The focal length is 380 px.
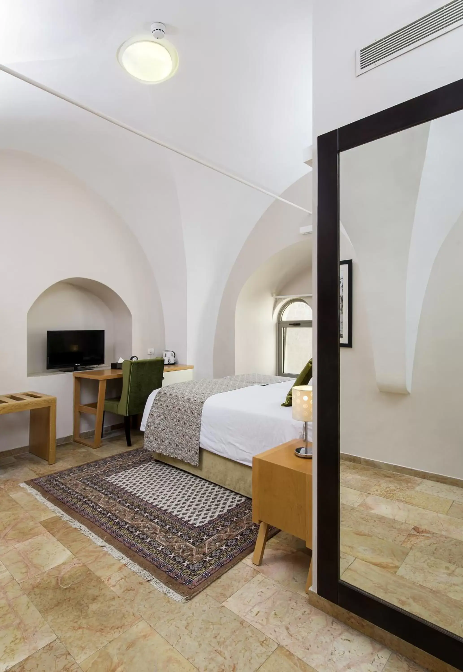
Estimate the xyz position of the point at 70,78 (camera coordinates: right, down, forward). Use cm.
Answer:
(-131, -209, 307)

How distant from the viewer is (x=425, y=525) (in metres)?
1.48

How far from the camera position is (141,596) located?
1.88 meters

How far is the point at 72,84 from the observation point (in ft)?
10.2

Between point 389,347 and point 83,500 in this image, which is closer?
point 389,347

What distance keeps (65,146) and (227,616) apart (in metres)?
4.32

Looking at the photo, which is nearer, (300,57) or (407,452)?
(407,452)

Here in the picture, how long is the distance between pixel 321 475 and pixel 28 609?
153 cm

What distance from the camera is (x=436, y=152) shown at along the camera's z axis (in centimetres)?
144

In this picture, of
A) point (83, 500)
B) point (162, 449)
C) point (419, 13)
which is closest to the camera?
point (419, 13)

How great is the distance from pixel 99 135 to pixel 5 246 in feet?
4.91

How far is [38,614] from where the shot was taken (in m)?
1.78

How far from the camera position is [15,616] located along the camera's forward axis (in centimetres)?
177

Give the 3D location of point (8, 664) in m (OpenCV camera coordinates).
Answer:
(-0.89, 1.31, 1.51)

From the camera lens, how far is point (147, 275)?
5.31 metres

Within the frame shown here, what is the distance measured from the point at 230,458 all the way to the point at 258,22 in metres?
3.22

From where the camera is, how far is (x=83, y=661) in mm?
1511

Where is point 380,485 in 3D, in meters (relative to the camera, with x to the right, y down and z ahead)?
(0.63, 0.63, 1.61)

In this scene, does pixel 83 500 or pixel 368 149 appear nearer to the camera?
pixel 368 149

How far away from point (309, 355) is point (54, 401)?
3.58m

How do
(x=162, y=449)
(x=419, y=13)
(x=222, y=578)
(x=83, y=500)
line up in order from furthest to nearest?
1. (x=162, y=449)
2. (x=83, y=500)
3. (x=222, y=578)
4. (x=419, y=13)

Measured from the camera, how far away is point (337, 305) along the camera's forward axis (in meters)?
1.69

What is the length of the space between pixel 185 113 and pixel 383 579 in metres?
3.95
